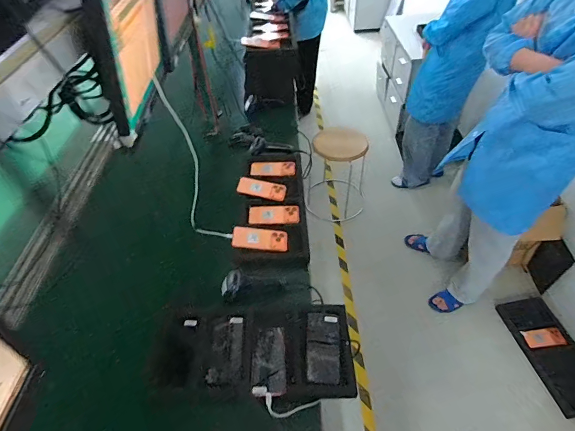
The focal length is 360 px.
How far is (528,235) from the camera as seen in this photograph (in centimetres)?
158.8

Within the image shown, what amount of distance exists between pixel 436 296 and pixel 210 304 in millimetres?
1133

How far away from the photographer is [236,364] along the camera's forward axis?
81.5cm

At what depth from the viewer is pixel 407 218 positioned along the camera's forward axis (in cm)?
218.3

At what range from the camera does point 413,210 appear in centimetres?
220.0

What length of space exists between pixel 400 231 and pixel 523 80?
1.257 m

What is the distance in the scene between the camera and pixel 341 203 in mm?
2177

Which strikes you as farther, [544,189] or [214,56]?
[214,56]

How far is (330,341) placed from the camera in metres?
0.851

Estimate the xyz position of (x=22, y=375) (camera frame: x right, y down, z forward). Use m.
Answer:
(-0.299, 0.181, 0.393)

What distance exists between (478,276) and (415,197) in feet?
2.576

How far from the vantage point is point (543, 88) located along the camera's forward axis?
905 mm

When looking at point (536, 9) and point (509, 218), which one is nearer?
point (536, 9)

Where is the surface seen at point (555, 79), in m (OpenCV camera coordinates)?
(0.668, -0.340, 0.905)

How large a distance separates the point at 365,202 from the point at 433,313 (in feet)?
2.625

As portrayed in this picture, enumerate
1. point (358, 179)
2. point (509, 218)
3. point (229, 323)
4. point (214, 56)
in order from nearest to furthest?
point (229, 323), point (509, 218), point (214, 56), point (358, 179)

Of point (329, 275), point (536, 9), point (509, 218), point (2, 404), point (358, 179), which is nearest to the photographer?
point (2, 404)

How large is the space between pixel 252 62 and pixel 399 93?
4.880ft

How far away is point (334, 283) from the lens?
1823mm

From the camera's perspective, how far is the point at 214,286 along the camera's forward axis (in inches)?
39.18

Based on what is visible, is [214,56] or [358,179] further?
[358,179]

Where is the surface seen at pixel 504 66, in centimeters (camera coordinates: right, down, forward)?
(65.6, -45.1, 109.2)

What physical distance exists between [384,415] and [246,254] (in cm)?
88.2
